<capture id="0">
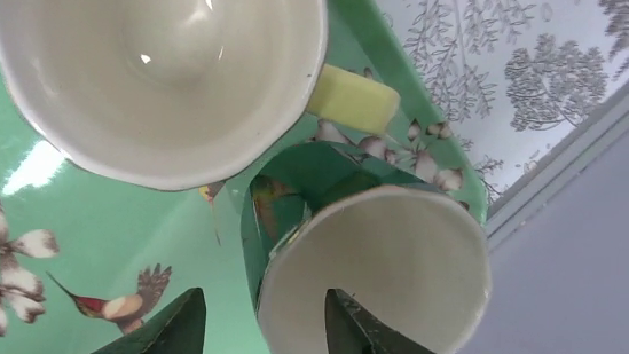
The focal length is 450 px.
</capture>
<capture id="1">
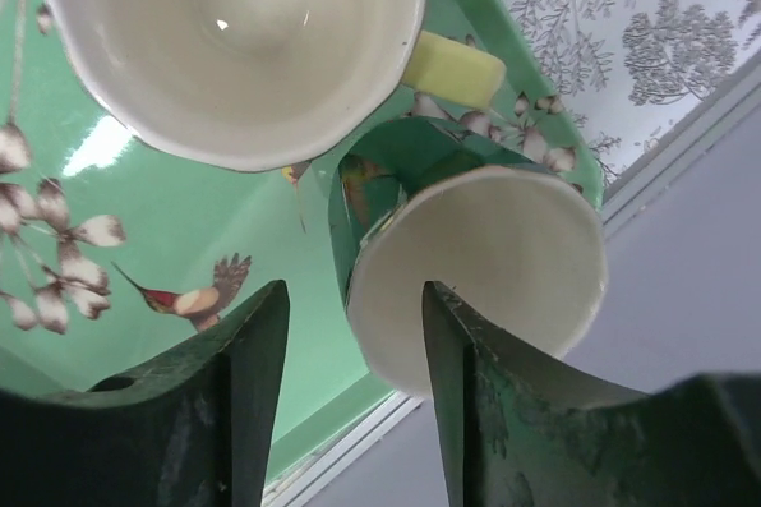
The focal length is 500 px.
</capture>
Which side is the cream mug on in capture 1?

Left.

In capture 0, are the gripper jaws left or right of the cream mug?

Right.

